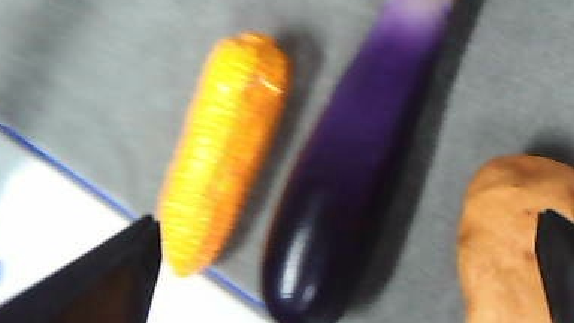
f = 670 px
Q1. How far are the pincers' tips from the eggplant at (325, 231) (millimetres)? A rough figure will do. Reply in plain English.
A1. 185 millimeters away.

